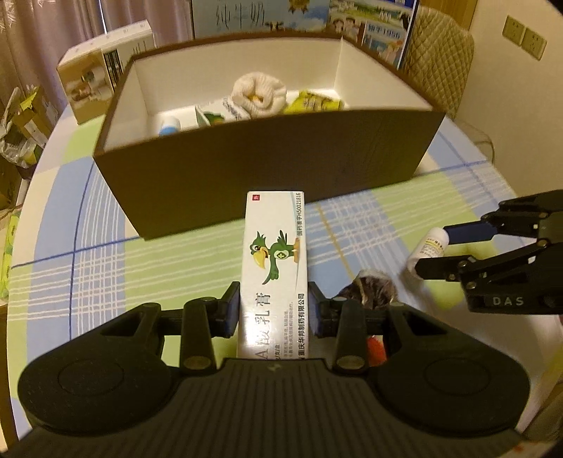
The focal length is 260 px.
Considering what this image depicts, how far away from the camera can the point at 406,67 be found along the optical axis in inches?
23.69

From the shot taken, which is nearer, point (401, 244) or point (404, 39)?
point (401, 244)

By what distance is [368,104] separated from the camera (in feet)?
1.193

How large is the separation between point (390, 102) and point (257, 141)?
23.2 cm

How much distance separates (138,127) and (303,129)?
23.7 centimetres

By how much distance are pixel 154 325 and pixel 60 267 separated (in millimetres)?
256

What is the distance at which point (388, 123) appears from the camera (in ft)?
0.721

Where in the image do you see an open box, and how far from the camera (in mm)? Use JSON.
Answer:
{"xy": [267, 169], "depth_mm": 227}

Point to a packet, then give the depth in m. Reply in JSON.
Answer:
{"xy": [313, 102], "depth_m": 0.382}

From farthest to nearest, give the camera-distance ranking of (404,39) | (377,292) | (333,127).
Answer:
1. (404,39)
2. (333,127)
3. (377,292)

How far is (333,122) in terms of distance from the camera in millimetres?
203

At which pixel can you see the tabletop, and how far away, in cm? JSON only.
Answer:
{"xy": [404, 218], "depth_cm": 28.9}

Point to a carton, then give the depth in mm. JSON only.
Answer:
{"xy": [274, 260], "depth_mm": 150}

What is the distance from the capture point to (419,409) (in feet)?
0.129

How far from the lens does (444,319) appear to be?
0.217 metres

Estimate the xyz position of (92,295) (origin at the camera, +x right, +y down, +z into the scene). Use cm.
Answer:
(-19.0, 7.2, 21.5)

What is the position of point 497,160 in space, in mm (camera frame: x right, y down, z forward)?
(821, -240, 696)

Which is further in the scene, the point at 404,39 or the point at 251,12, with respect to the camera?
the point at 404,39

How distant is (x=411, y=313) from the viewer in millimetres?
85

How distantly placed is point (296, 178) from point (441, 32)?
2.604 feet

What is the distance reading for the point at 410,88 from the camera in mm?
266

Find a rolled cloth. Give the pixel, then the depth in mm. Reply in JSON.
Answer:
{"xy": [258, 93], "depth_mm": 345}
